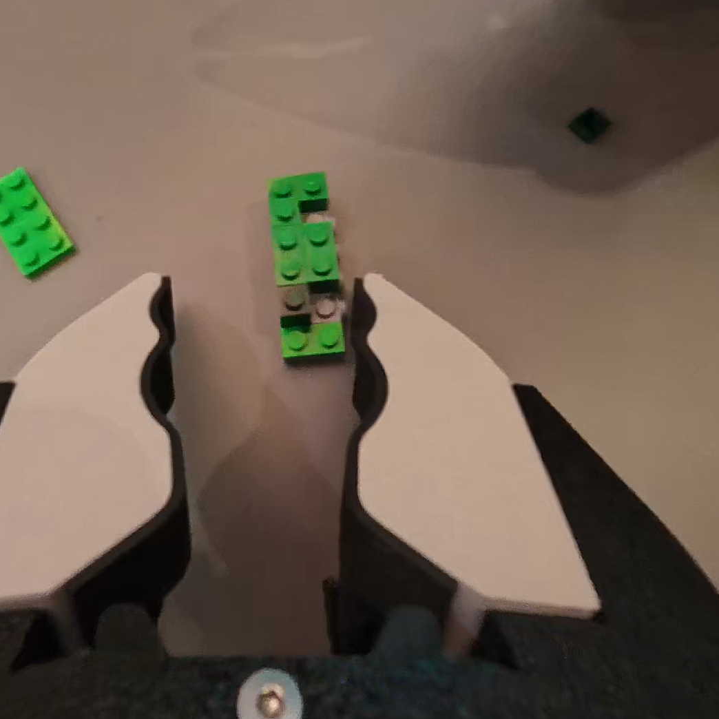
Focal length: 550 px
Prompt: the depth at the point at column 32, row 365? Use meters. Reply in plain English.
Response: The distance from the camera to the point at column 32, row 365 is 0.088 meters.

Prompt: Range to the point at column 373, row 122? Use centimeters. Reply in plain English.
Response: The range from the camera to the point at column 373, row 122 is 16.5 centimeters.

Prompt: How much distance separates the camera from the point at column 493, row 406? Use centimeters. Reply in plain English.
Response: The z-distance from the camera to the point at column 493, row 406 is 9.4 centimeters.

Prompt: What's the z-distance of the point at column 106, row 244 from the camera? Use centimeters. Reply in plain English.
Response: From where the picture was taken, the point at column 106, row 244 is about 14.9 centimeters away.

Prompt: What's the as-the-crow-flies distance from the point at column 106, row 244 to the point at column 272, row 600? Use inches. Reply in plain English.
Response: The distance separating the point at column 106, row 244 and the point at column 272, row 600 is roughly 4.1 inches.

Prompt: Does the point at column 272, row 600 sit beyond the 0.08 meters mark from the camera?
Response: yes

